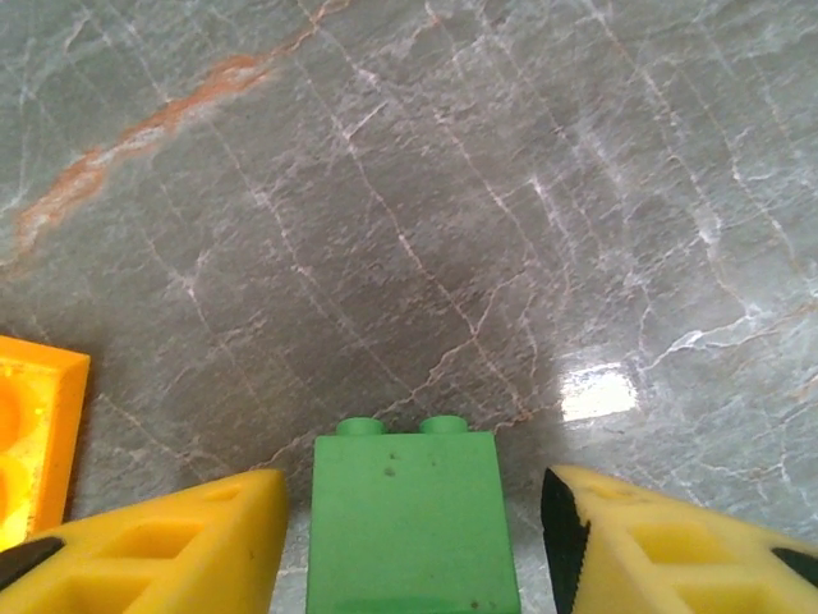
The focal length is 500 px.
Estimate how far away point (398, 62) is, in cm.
8.8
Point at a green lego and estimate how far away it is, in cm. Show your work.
Location: (409, 525)
Endpoints: (312, 514), (505, 514)
Size in pixels = 505 - 312 = 193 px
Physical size ≈ 3.1 cm
Depth = focal length * physical size / size in pixels = 500 * 3.1 / 193 = 8.0 cm
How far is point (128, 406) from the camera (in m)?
0.095
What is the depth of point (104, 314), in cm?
9.2
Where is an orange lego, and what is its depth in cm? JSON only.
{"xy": [32, 436], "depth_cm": 8.2}
